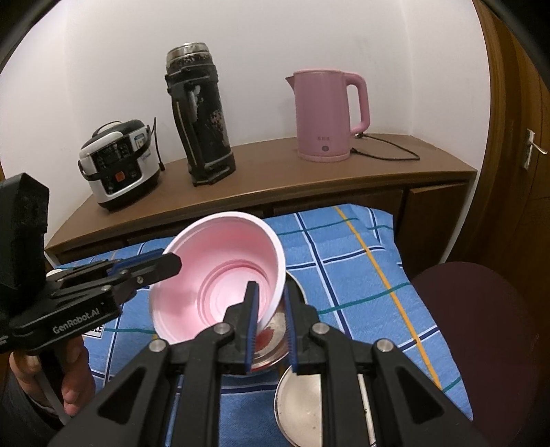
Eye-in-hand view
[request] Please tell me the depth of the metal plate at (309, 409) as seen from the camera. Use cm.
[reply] Depth: 14.7 centimeters.
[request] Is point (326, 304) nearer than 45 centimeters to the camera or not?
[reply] yes
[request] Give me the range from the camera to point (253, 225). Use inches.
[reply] It's roughly 6.2 inches from the lens.
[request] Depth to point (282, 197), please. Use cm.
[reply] Point (282, 197) sits about 40.4 centimeters away.
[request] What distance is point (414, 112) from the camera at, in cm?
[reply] It's 63.1 centimeters away.
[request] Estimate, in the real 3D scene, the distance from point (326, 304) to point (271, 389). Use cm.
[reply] That's roughly 12.2 centimeters.
